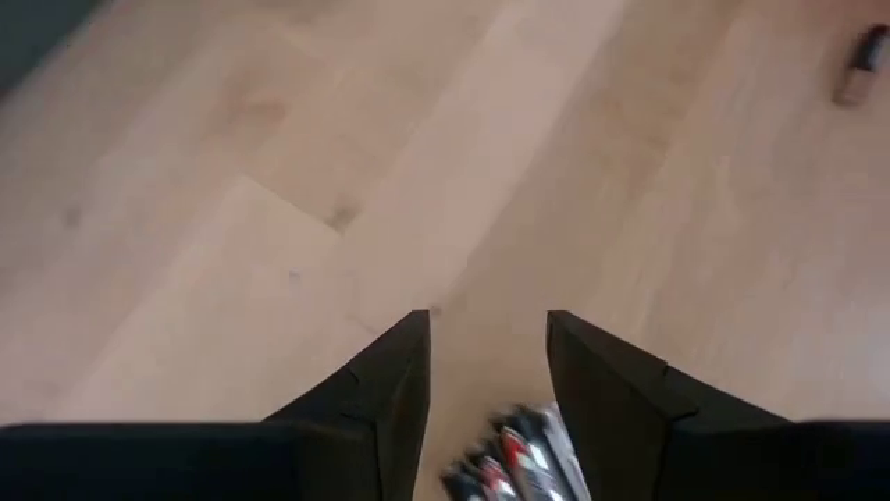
Where is the black-and-copper battery near (857, 78) vertically relative to where my hand is pointing, in the wrist camera image?
A) 6cm up B) 6cm down
Answer: A
what sideways move puts the gripper in line with the black-and-copper battery near (857, 78)?
A) 18cm right B) 18cm left
Answer: A
Along the tool's pointing axis, how far past the tip is the black-and-copper battery near (857, 78)?
A) 24cm B) 13cm
Answer: B
